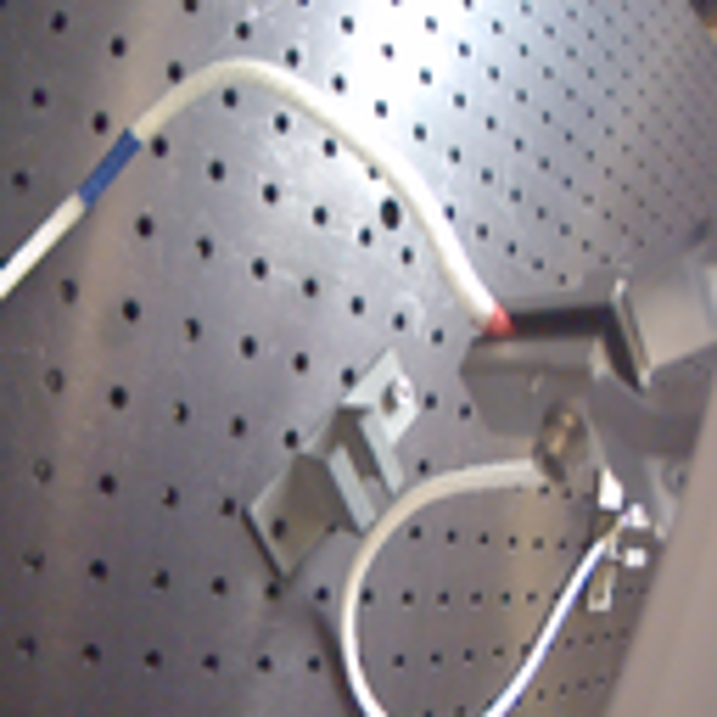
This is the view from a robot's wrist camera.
Does the point at [338, 187] sit beyond the 26 inches mark from the camera?
No.
the point at [109, 294] vs the point at [249, 400], which is further away
Reply in plain English.
Seen from the camera, of the point at [109, 294] and the point at [249, 400] the further one is the point at [249, 400].
does the camera sit more than 4 inches from the point at [294, 428]
Yes.
How far back from the lens is the point at [439, 288]? Reply in plain English.
Relative to the camera, the point at [439, 288] sits at a depth of 11.6 inches.
Looking at this photo, what's the depth of the point at [305, 383]? Reply in plain English.
The camera's distance to the point at [305, 383] comes out to 9.9 inches.
what is distance of the point at [131, 81] to the camera
Reply in plain English.
The depth of the point at [131, 81] is 8.1 inches.
